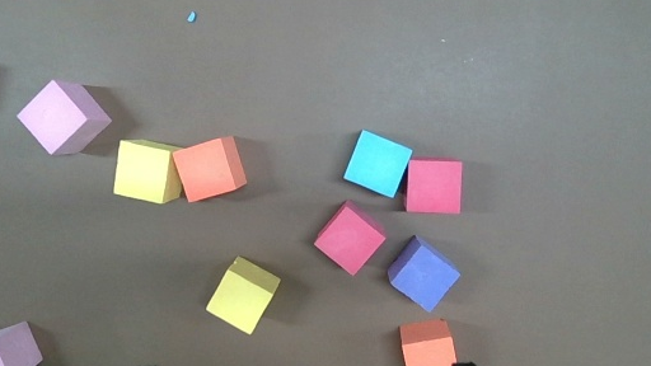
If a laser dot intended for the pink block located at x=350, y=239 fell on the lilac block located at x=64, y=118, would the dot be off to the left or right of where it should be? left
If the orange block located at x=211, y=169 were pushed straight toward the lilac block located at x=64, y=118, which way would it move from the camera's view, left or right? left
If the pink block located at x=350, y=239 started tipping sideways toward the skewed yellow block located at x=244, y=291, which side of the pink block located at x=350, y=239, left or right as the camera sees it, would need a brace? left
Scanning the photo from top to bottom, do you reach the lilac block located at x=64, y=118 before the skewed yellow block located at x=244, y=291? yes
